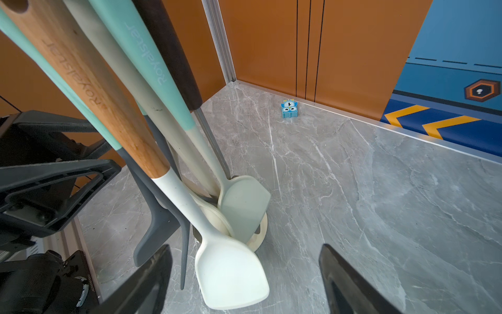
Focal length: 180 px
The side offset from the fingertips to the spatula at (229, 269) works out to 2.3 cm to the left.
The gripper's vertical error to the spatula at (229, 269), expressed in its own frame, is 14.7 cm down.
